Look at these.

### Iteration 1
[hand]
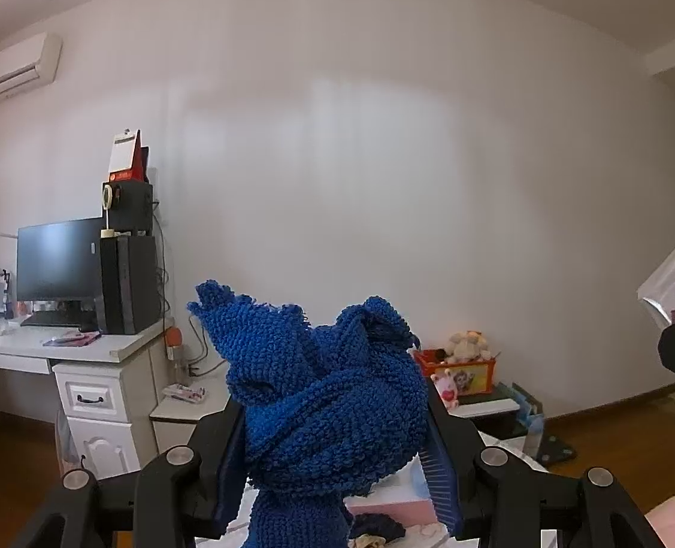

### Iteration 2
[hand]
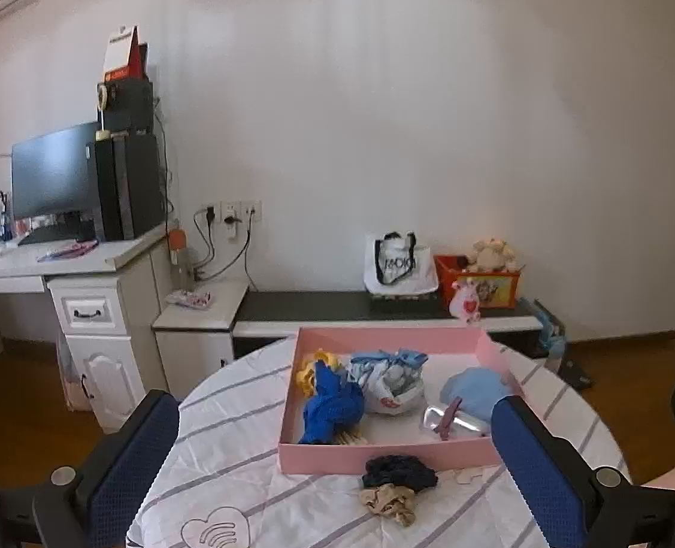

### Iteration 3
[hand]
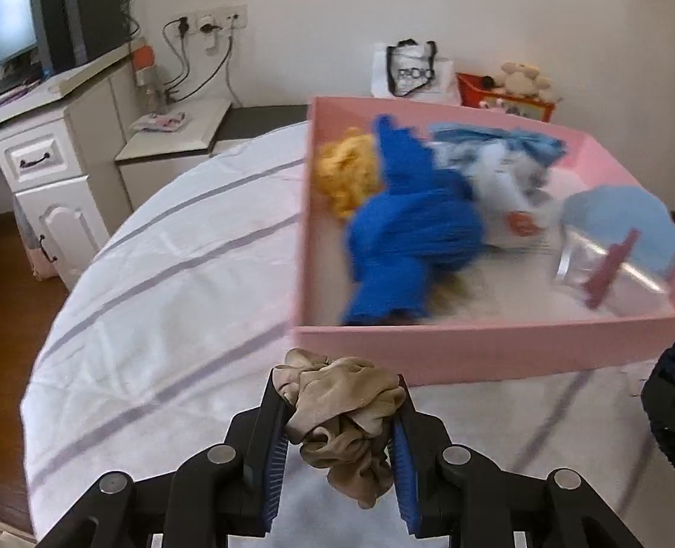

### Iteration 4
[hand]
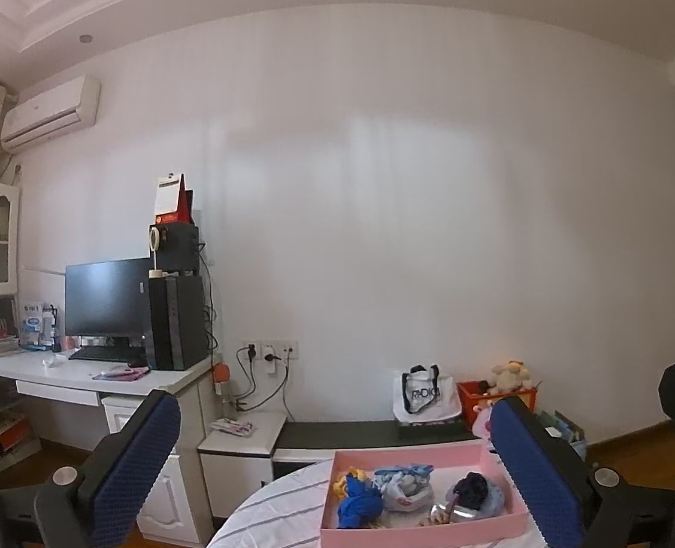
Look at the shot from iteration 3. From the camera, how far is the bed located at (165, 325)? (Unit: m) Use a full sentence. The estimated depth of the bed located at (165, 325) from the camera is 0.19 m.
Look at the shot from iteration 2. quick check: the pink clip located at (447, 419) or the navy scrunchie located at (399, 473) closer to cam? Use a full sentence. Looking at the pink clip located at (447, 419) and the navy scrunchie located at (399, 473), what sits nearer the lens is the navy scrunchie.
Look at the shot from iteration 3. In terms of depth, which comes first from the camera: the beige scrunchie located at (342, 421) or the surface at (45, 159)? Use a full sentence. Of the beige scrunchie located at (342, 421) and the surface at (45, 159), nearest the camera position is the beige scrunchie located at (342, 421).
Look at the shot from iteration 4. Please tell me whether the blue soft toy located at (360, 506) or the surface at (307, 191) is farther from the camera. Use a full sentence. Out of the blue soft toy located at (360, 506) and the surface at (307, 191), the one further from the camera is the surface at (307, 191).
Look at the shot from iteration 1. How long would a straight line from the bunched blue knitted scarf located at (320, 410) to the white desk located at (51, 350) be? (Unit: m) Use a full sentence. The estimated distance from the white desk located at (51, 350) to the bunched blue knitted scarf located at (320, 410) is 1.55 m.
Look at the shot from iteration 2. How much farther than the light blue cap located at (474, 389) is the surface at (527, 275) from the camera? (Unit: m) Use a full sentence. Compared with the light blue cap located at (474, 389), the surface at (527, 275) is farther from the lens by 1.30 m.
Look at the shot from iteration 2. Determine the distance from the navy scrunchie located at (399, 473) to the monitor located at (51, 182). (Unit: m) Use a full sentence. Going straight from the navy scrunchie located at (399, 473) to the monitor located at (51, 182) covers 1.82 m.
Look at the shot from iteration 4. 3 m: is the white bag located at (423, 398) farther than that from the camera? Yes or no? No
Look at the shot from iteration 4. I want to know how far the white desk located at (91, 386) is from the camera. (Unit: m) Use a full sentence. The distance from the camera to the white desk located at (91, 386) is 1.23 m.
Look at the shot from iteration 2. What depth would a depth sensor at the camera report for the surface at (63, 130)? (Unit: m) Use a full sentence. The surface at (63, 130) sits 1.28 m from the camera.
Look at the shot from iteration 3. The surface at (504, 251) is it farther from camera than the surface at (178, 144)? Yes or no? No
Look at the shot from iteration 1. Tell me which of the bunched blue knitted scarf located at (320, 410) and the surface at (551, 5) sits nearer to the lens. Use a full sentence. Between the bunched blue knitted scarf located at (320, 410) and the surface at (551, 5), the one closer to the camera is the bunched blue knitted scarf located at (320, 410).
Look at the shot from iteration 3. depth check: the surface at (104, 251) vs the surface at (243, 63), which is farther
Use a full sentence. From the camera's viewpoint, the farther of the surface at (104, 251) and the surface at (243, 63) is the surface at (243, 63).
